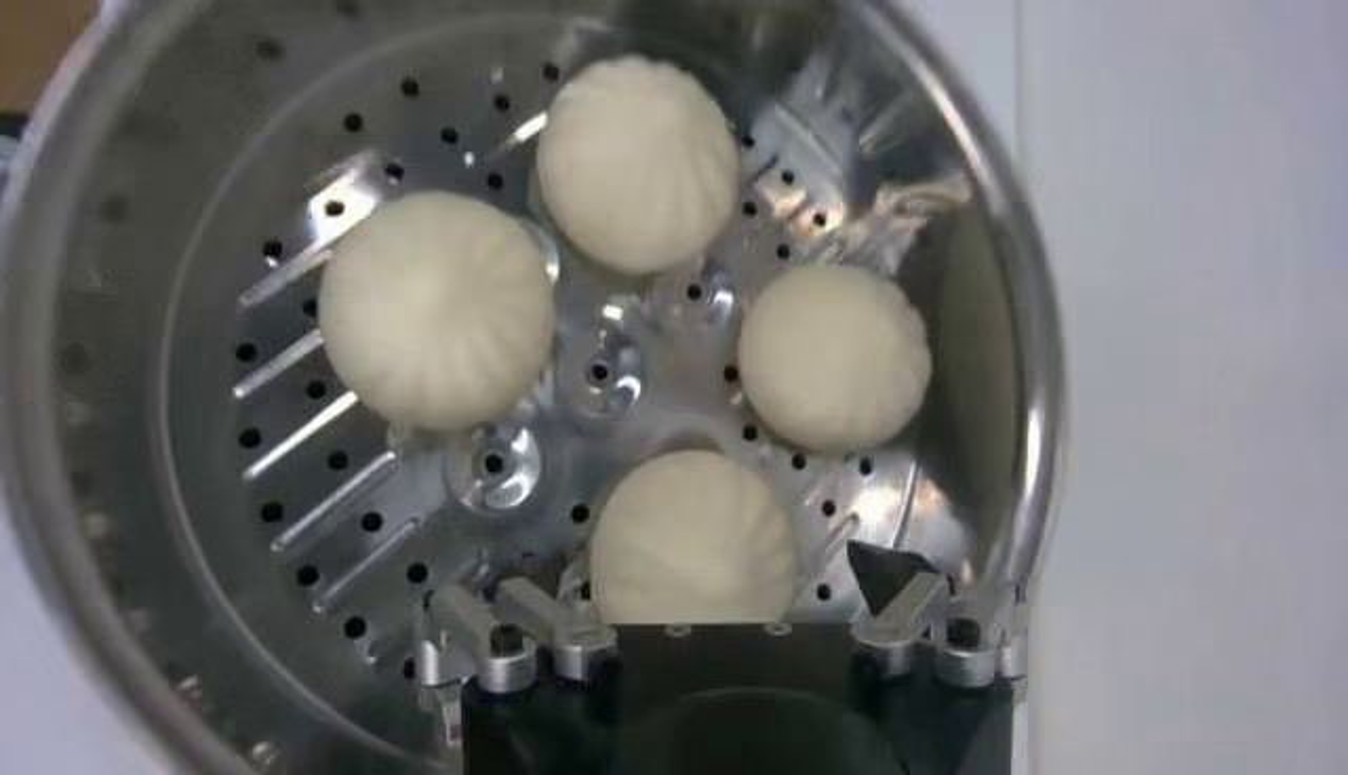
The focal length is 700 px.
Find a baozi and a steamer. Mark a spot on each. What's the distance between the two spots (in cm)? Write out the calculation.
Baozi: pixel (432, 310), depth ≈ 20.4 cm
Steamer: pixel (230, 253), depth ≈ 22.9 cm
Difference in the image plane ≈ 8.0 cm
Depth difference = 22.9 − 20.4 = 2.5 cm
Straight-line distance = √(difference in the image plane² + depth difference²) = √(8.0² + 2.5²) = 8.4 cm
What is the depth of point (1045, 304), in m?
0.233
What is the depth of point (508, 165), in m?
0.265
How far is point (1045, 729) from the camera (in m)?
0.452
